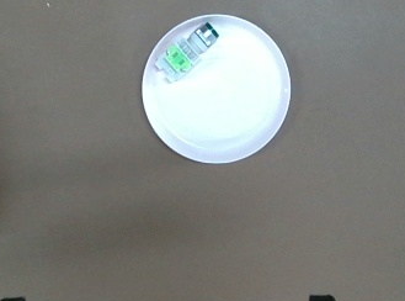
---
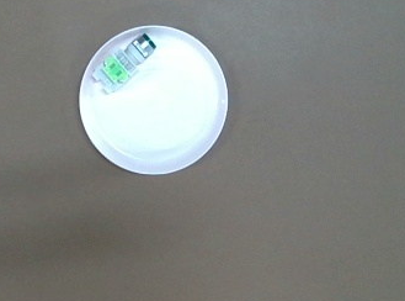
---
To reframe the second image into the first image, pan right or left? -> Left.
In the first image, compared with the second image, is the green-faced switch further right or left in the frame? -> Right.
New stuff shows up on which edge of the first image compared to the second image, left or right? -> Left.
